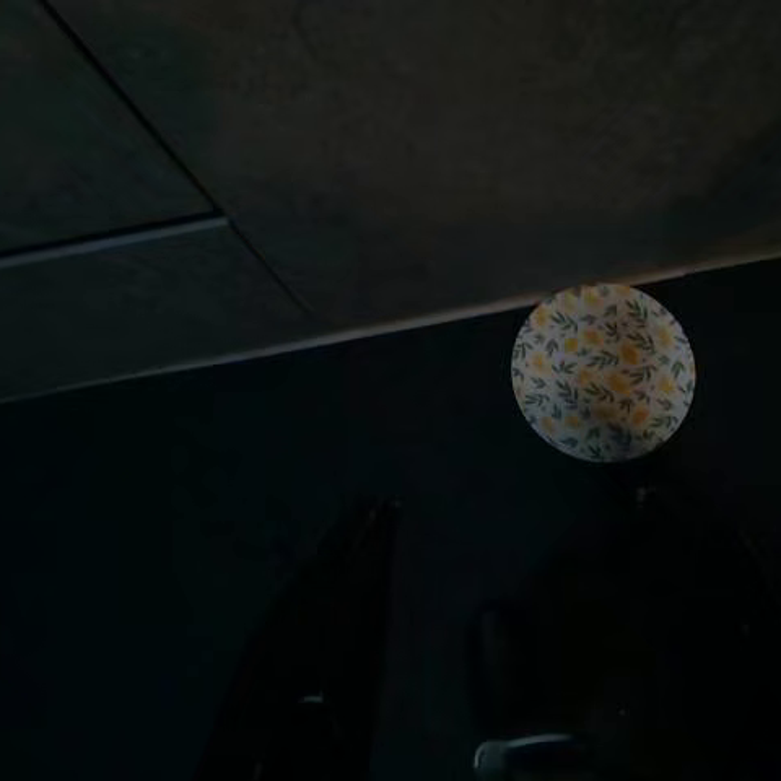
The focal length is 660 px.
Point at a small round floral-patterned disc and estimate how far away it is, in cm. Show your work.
Pixel: (606, 375)
Edges: (511, 374), (695, 374)
Size in pixels = 695 − 511 = 184 px
Physical size ≈ 19.1 cm
Distance from the camera = focal length × physical size / size in pixels = 660 × 19.1 / 184 = 68.5 cm
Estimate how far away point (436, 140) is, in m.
0.333
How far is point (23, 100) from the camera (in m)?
0.251
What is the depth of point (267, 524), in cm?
67.0
